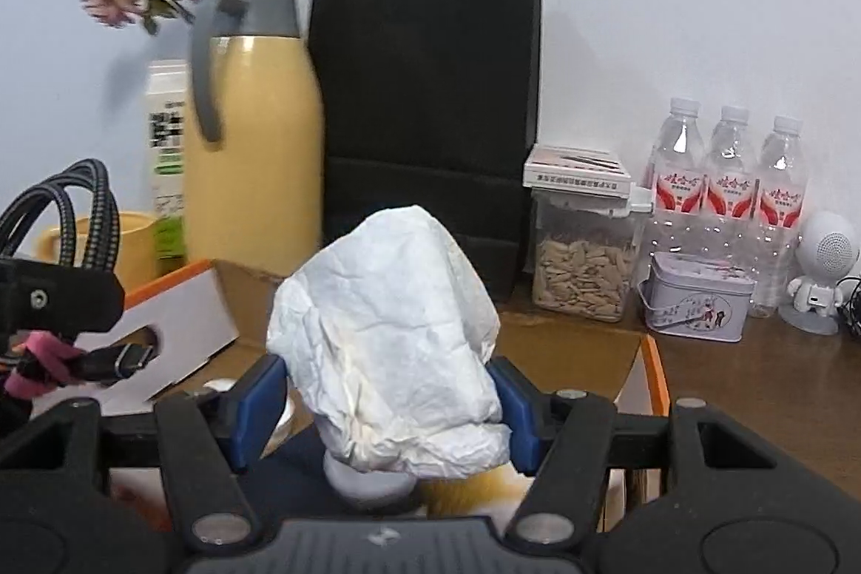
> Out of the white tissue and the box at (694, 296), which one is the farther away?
box
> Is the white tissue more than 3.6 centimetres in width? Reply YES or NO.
YES
